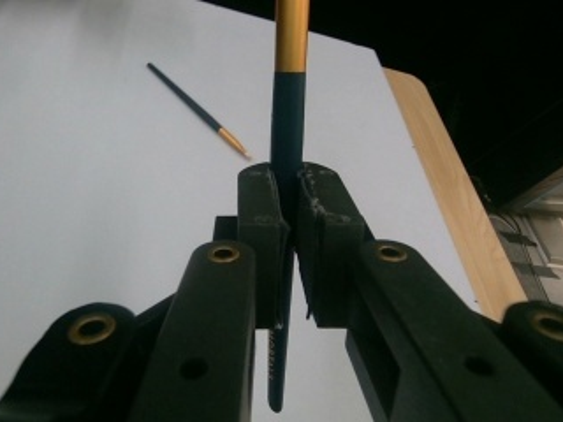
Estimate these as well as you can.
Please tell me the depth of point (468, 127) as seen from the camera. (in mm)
1435 mm.
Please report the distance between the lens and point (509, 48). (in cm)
127.5 cm.
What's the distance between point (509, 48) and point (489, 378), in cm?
152.5 cm.
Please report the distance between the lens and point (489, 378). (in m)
0.045 m.
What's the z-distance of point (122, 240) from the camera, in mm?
281 mm.
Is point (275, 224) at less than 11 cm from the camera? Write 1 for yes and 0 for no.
1
